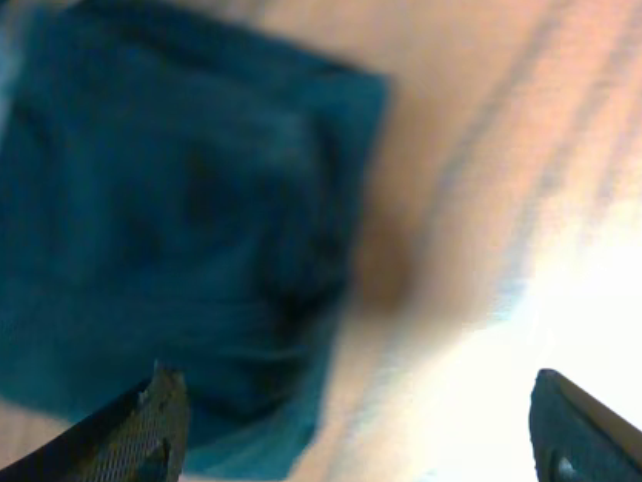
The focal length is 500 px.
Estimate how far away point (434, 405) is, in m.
0.14
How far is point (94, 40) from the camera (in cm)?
11.1
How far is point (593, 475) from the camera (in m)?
0.07
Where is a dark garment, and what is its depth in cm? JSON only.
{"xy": [173, 194], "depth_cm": 10.4}
